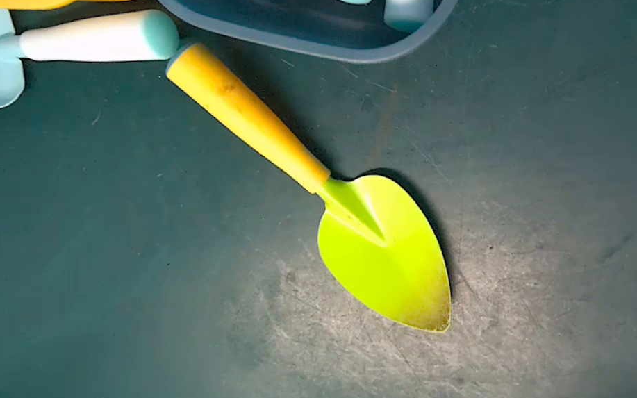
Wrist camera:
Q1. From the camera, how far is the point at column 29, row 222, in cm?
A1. 39.2 cm

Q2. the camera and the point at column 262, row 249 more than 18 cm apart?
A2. Yes

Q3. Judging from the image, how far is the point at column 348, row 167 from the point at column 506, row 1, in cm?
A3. 13.1 cm

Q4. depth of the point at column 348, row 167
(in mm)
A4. 298 mm

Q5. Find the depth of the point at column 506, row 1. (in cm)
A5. 24.4 cm

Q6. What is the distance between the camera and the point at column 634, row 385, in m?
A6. 0.258 m

